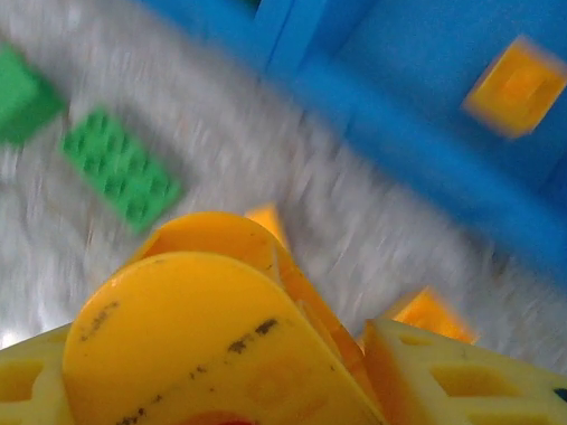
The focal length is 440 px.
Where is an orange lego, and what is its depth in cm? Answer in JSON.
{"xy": [523, 83], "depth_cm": 21.0}
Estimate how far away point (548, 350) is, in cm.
21.1
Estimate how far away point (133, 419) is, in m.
0.061
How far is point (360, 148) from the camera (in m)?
0.206
